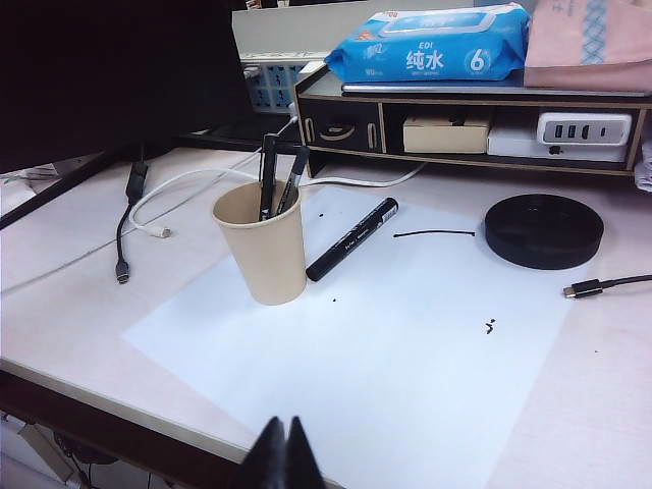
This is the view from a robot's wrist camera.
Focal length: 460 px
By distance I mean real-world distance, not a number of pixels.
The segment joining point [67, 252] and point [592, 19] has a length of 58.1 cm.
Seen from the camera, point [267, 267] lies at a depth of 38.3 cm.
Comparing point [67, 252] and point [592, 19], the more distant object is point [67, 252].
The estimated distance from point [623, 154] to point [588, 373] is 23.4 cm.
